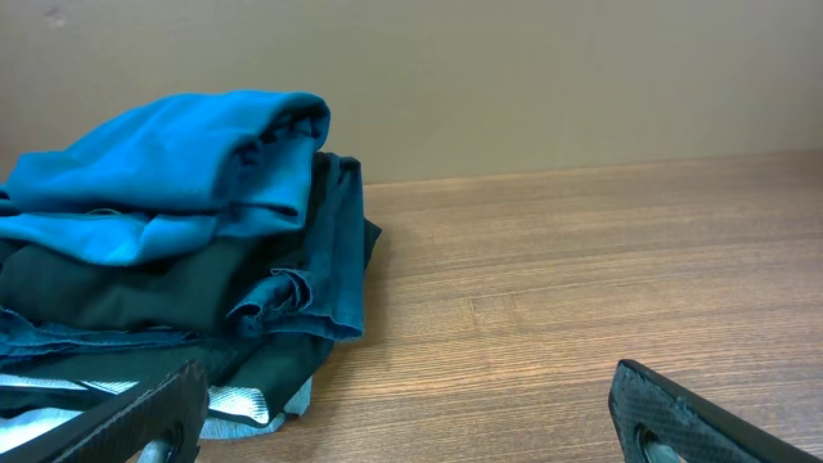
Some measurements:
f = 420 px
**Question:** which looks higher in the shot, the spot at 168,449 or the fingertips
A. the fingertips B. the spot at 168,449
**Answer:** A.

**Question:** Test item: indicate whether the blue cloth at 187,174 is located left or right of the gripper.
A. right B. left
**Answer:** B.

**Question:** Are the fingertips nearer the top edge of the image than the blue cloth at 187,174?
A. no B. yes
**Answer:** A.

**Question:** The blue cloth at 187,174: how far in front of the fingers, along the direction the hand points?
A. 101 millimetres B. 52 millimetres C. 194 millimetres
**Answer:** C.

